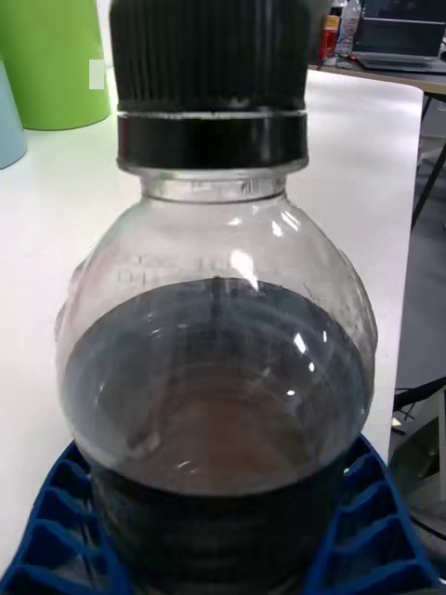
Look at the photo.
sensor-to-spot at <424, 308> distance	1.42 meters
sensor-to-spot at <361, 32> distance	1.39 meters
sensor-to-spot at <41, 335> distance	0.24 meters
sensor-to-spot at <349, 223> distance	0.35 meters
